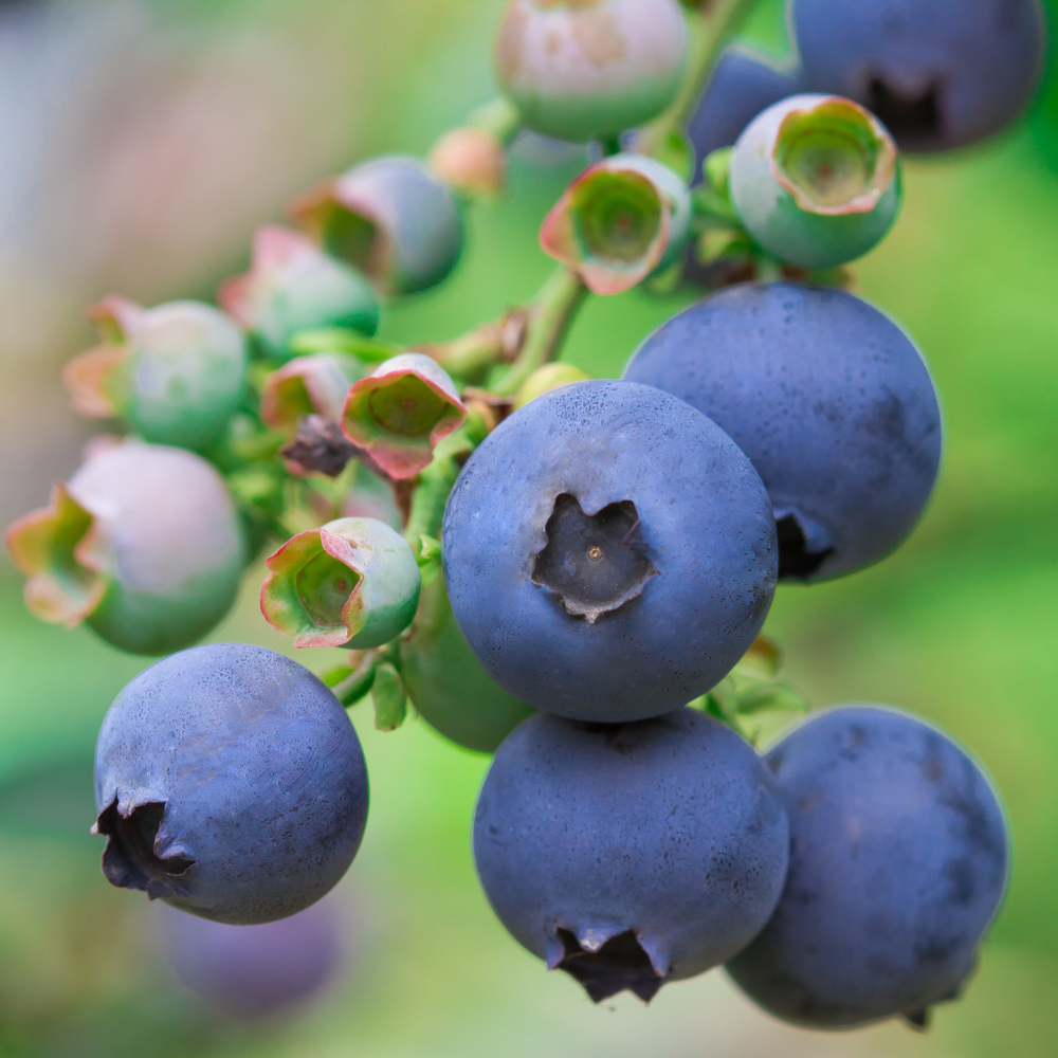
How far from the camera would you say the green stem seen at (441, 480) is? Answer: From the viewpoint of this photo, the green stem seen at (441, 480) is 9.0cm away.
Judging by depth only, is the blueberry seen at (608, 552) nearer to the viewer than the green unripe fruit seen at (162, 371)? (Y/N) Answer: Y
Tell me if the green leaf seen at (388, 698) is nearer to the camera than 4cm. (Y/N) Answer: N
distance from the green unripe fruit seen at (162, 371) to the blueberry calyx crown seen at (593, 558)? Answer: Measured point to point, the green unripe fruit seen at (162, 371) and the blueberry calyx crown seen at (593, 558) are 3.6cm apart.
How far from the camera would you say the blueberry calyx crown seen at (593, 558) is? Answer: The scene depth at the blueberry calyx crown seen at (593, 558) is 7.9cm.
i need the depth for point (673, 341) Answer: From where the picture was taken, point (673, 341) is about 9.3cm away.
From this vantage point, how far off is point (521, 624)? Answer: From the lens, point (521, 624) is about 8.0cm away.
